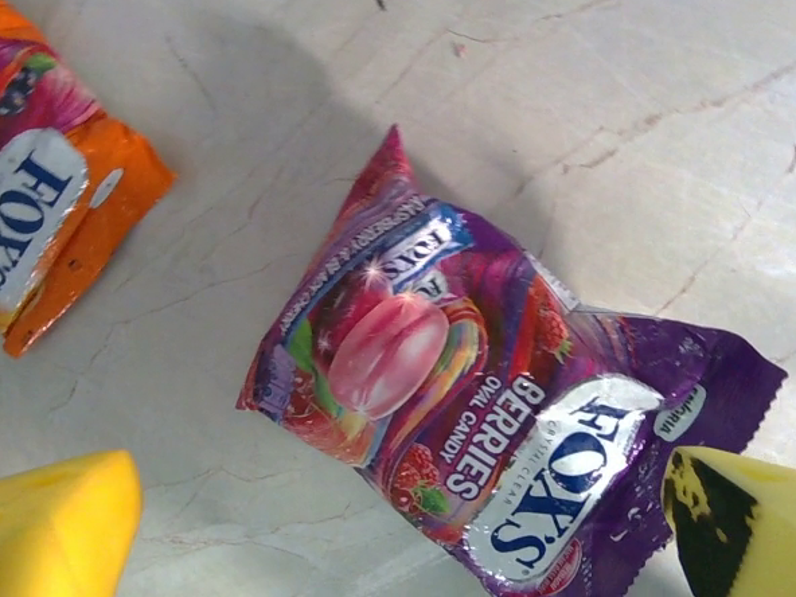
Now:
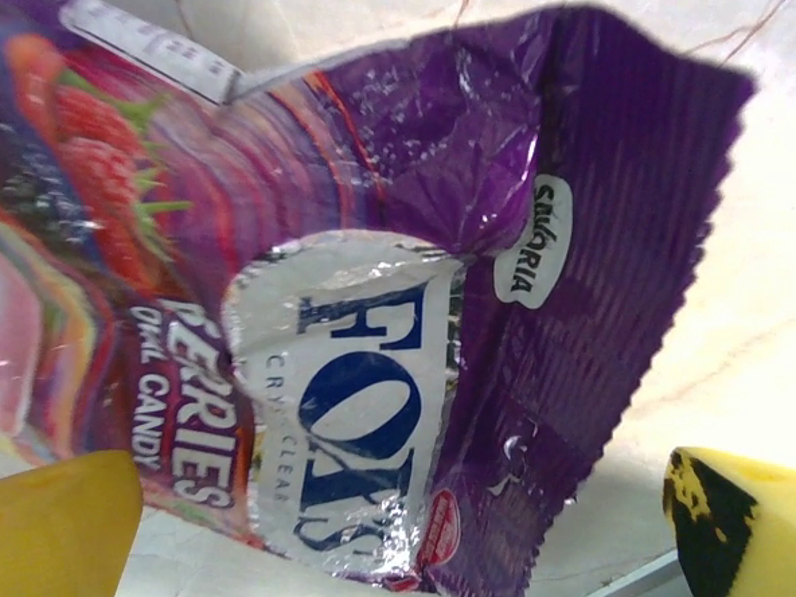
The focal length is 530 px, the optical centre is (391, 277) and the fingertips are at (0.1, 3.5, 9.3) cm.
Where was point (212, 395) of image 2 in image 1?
[498, 432]
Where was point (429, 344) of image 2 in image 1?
[617, 441]
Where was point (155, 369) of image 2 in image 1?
[473, 410]
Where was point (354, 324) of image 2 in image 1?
[590, 419]
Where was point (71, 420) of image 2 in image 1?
[420, 420]
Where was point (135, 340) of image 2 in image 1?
[472, 392]
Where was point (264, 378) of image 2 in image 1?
[547, 429]
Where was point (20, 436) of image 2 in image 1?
[376, 421]
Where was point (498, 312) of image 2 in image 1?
[651, 438]
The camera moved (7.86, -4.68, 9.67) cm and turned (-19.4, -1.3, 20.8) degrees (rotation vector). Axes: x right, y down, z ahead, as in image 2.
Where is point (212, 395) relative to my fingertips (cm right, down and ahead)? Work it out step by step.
In image 1: (498, 432)
Lens distortion: small
With the camera's turn undone = (498, 432) rotated by (19.4, 1.3, -20.8) degrees = (523, 204)
Shift in x = 523 - 212 = 311 px
Pixels from centre = 523 - 391 = 132 px
Depth = (focal length * move right - pixels from centre * move ahead) / shift = (530 * 7.86 - 132 * 9.67) / 311 = (4165.8 - 1276.44) / 311 = 2889.36 / 311 = 9.3 cm
Right of the camera = (x - centre x) * depth / focal length = (212 - 391) * 9.3 / 530 = -3.1 cm
Down from the camera = (y - centre y) * depth / focal length = (395 - 277) * 9.3 / 530 = 2.1 cm
From the fingertips = (right, down, depth) - fingertips = (-3.1, 2.1, 9.3) - (0.1, 3.5, 9.3) = (-3.2, -1.4, 0.0) cm
Between the fingers? maybe
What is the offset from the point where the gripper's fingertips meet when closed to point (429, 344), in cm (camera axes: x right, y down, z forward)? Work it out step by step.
In image 1: (617, 441)
Lens distortion: small
With the camera's turn undone = (617, 441) rotated by (19.4, 1.3, -20.8) degrees = (638, 170)
Shift in x = 638 - 429 = 209 px
Pixels from centre = 638 - 391 = 247 px
Depth = (focal length * move right - pixels from centre * move ahead) / shift = (530 * 7.86 - 247 * 9.67) / 209 = (4165.8 - 2388.49) / 209 = 1777.31 / 209 = 8.5 cm
Right of the camera = (x - centre x) * depth / focal length = (429 - 391) * 8.5 / 530 = 0.6 cm
Down from the camera = (y - centre y) * depth / focal length = (344 - 277) * 8.5 / 530 = 1.1 cm
From the fingertips = (right, down, depth) - fingertips = (0.6, 1.1, 8.5) - (0.1, 3.5, 9.3) = (0.5, -2.4, -0.8) cm
Between the fingers? no
